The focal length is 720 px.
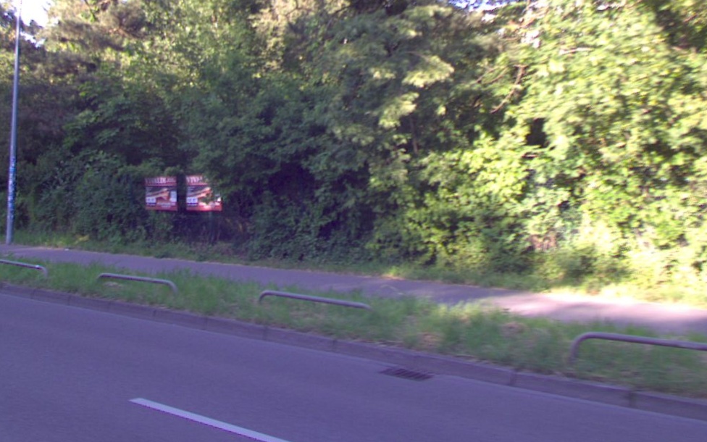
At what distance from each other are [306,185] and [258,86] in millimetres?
2965

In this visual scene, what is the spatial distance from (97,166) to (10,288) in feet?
26.3

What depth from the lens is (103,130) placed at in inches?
872

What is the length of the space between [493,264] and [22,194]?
584 inches

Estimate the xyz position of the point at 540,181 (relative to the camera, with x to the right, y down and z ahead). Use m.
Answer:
(3.39, -0.73, 14.08)

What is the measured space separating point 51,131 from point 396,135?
10.6m

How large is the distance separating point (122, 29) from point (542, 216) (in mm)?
14399

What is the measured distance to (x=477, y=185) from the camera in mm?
13665

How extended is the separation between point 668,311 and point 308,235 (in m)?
7.37

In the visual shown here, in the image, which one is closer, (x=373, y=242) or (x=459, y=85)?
(x=459, y=85)

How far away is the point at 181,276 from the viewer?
1208 cm

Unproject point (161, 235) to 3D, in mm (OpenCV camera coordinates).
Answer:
(-4927, 385, 18122)

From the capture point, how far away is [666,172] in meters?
11.7

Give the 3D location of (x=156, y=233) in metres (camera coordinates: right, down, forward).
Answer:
(-5.89, 0.39, 21.10)

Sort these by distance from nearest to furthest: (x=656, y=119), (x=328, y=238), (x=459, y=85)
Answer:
(x=656, y=119)
(x=459, y=85)
(x=328, y=238)

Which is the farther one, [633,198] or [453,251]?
[453,251]

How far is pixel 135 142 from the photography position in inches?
759

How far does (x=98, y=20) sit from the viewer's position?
66.5 ft

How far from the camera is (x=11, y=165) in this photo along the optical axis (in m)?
20.5

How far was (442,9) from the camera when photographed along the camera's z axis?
486 inches

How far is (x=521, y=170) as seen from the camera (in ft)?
42.6

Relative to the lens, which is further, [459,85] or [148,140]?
[148,140]

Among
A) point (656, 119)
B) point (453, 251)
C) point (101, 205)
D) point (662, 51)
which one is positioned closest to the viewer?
point (662, 51)
